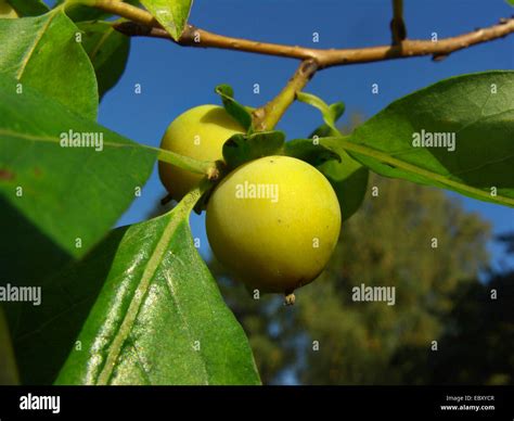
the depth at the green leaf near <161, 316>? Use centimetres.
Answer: 25 cm
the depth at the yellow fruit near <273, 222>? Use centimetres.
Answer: 26 cm
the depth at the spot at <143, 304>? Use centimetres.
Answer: 25 cm
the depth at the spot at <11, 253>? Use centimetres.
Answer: 21 cm
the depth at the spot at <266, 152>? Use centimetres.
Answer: 28 cm
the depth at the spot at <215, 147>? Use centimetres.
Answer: 29 cm
